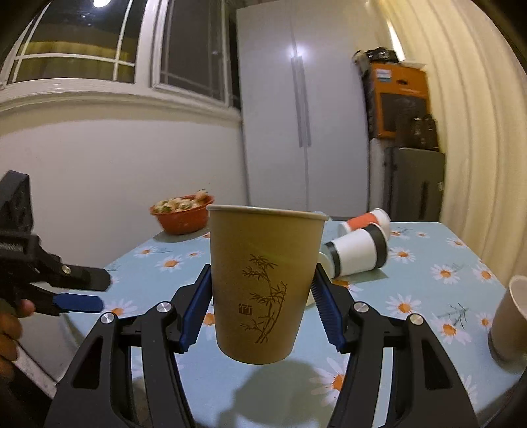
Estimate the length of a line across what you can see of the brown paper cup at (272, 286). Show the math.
Real size ≈ 5.1 cm
Opposite edges: (212, 282), (309, 290)
Apparent size = √((309 − 212)² + (290 − 282)²) = 97 px
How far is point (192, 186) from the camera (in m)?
1.071
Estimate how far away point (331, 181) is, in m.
1.533
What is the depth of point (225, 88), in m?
1.338
